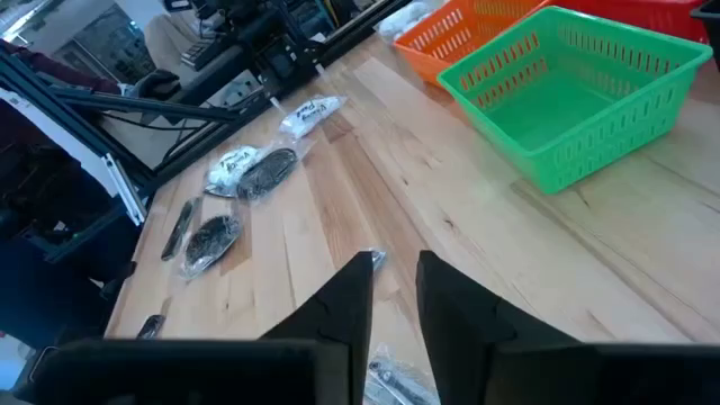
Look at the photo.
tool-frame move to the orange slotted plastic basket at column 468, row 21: right: 5in; up: 4in; forward: 16in
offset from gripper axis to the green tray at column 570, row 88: right: 7in; up: 2in
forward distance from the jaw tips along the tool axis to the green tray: 9in
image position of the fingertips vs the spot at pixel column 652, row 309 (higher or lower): higher
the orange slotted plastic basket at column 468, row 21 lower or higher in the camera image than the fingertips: higher
